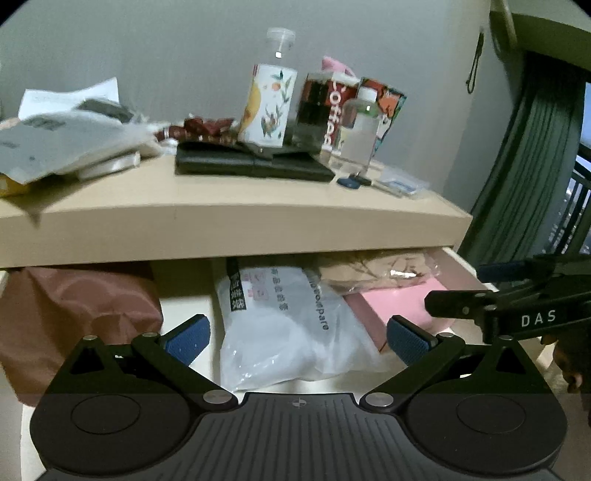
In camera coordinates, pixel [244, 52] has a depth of 17 inches.
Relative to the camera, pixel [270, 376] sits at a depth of 8 inches.
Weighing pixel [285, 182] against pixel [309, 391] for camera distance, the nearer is pixel [309, 391].
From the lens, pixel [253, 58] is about 18 inches away.
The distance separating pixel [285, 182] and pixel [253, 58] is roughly 15 inches.
